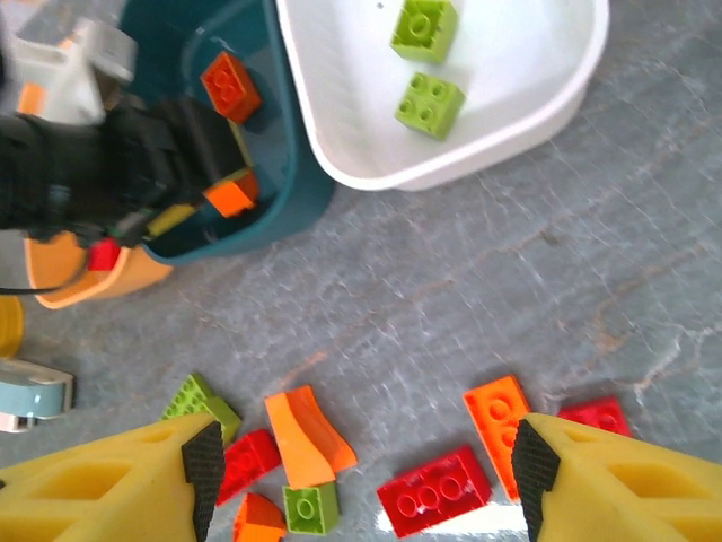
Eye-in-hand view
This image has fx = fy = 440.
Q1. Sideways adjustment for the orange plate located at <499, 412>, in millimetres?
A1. Around 77 millimetres to the right.

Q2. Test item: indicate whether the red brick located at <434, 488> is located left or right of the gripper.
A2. I'd say right.

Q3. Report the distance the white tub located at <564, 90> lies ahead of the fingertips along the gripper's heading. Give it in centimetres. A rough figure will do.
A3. 14 centimetres.

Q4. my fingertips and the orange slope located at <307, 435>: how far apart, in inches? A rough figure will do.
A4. My estimate: 9 inches.

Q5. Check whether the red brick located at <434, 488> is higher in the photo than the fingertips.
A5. No.

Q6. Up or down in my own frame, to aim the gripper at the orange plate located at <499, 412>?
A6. In the end effector's frame, pointing straight at the orange plate located at <499, 412> requires the gripper to move down.

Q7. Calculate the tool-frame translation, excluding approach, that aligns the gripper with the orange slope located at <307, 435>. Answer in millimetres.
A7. Move the gripper 40 millimetres to the left and 159 millimetres down.

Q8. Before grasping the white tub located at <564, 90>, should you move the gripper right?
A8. Yes.

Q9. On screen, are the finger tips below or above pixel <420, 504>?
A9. The finger tips appear above pixel <420, 504> in the frame.

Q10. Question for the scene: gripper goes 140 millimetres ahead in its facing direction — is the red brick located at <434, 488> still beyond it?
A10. No.

